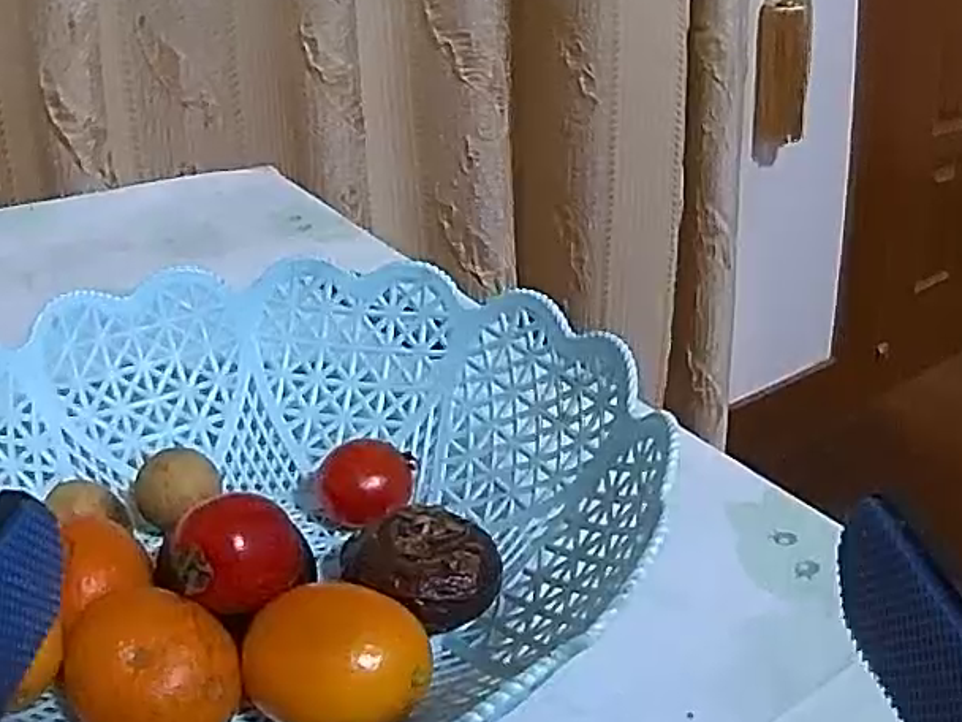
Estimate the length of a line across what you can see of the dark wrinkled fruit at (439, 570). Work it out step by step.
Physical size ≈ 3.5 cm
Opposite edges: (372, 526), (490, 603)
Apparent size = √((490 − 372)² + (603 − 526)²) = 141 px
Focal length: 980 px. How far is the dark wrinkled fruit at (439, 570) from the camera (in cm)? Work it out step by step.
Depth = focal length × physical size / apparent size = 980 × 3.5 / 141 = 24.3 cm
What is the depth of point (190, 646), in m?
0.189
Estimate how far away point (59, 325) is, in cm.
29.5
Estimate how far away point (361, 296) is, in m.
0.317
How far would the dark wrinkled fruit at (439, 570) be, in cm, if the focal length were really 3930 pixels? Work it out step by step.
Depth = focal length × physical size / apparent size = 3930 × 3.5 / 141 = 97.6 cm
